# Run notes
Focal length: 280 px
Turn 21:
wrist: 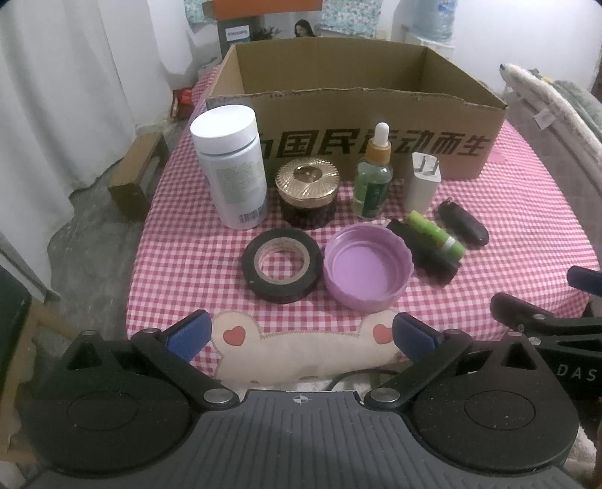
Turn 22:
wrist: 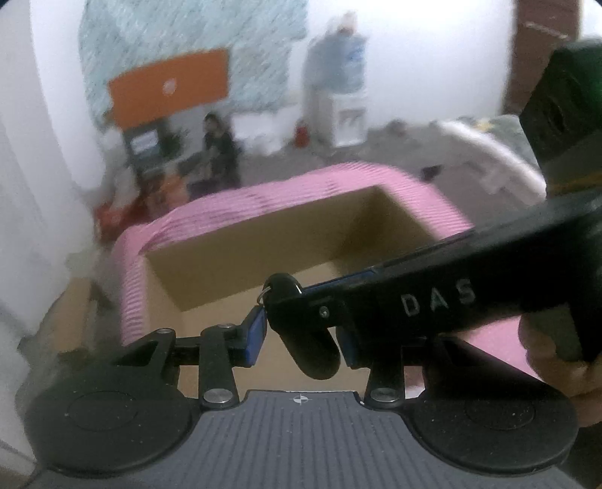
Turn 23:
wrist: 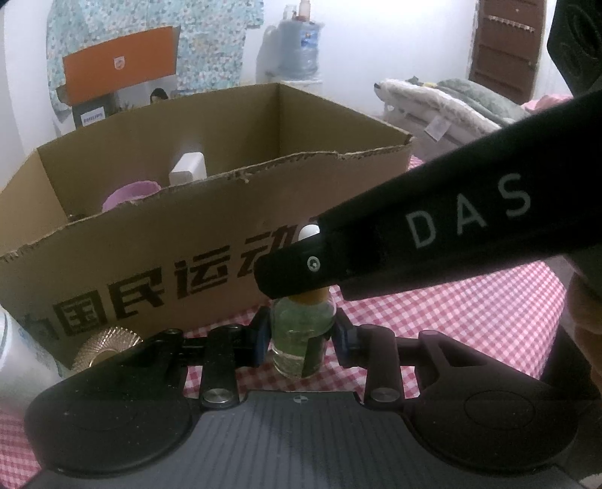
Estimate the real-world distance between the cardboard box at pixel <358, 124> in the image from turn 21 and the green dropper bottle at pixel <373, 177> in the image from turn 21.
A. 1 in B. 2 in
B. 2 in
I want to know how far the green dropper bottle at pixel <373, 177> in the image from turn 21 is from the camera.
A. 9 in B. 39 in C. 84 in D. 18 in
A. 9 in
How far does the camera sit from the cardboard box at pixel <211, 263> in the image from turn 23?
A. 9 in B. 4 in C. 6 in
C. 6 in
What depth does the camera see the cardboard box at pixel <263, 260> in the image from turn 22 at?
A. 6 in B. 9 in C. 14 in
C. 14 in
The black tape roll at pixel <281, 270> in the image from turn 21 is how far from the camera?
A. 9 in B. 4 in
A. 9 in
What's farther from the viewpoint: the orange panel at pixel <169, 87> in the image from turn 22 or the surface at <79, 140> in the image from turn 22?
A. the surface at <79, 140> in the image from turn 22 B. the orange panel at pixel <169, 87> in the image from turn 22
A. the surface at <79, 140> in the image from turn 22
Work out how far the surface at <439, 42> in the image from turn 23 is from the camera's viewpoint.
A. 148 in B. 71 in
B. 71 in
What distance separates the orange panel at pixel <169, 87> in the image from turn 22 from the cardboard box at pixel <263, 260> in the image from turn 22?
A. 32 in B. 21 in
A. 32 in
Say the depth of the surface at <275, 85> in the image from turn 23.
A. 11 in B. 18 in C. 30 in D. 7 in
A. 11 in
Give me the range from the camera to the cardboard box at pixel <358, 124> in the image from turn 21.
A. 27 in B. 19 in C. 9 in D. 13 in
C. 9 in
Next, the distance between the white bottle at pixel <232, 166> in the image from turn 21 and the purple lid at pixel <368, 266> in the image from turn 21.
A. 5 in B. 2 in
A. 5 in
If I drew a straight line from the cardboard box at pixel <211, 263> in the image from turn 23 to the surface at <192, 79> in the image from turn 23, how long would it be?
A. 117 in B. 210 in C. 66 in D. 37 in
C. 66 in
